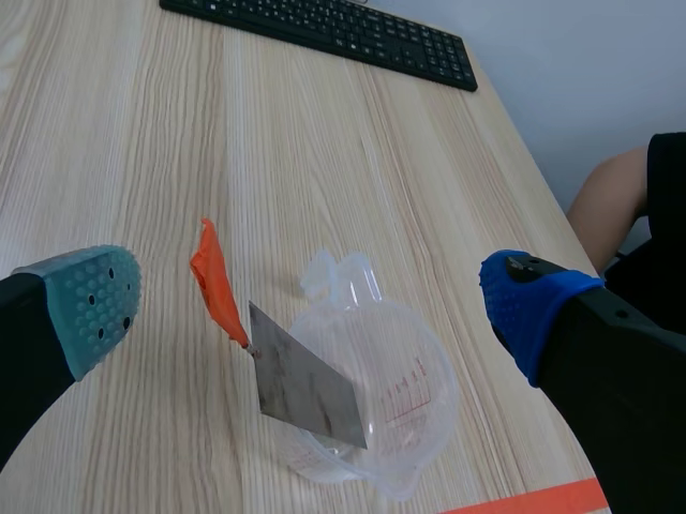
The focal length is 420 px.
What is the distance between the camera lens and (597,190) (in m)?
0.568

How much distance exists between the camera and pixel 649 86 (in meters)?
0.622

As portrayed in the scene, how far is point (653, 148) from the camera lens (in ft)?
1.701

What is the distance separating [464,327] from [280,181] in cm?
20.5

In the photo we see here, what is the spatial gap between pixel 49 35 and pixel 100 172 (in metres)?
0.169

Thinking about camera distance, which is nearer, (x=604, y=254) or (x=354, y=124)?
(x=354, y=124)

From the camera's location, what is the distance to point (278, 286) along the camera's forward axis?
12.44 inches

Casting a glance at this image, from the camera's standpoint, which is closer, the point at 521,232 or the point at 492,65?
the point at 521,232

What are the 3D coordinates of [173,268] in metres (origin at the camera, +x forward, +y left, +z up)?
(0.294, 0.124, -0.009)

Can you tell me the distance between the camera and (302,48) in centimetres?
50.6

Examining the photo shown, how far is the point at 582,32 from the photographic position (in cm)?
61.8

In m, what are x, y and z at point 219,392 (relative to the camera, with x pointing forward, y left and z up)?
(0.260, 0.081, -0.086)

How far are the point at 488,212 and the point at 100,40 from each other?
16.68 inches

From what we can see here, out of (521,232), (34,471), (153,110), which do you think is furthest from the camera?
(521,232)

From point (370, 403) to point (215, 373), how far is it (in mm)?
105

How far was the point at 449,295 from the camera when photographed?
1.217 ft

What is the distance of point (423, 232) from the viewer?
0.403 m
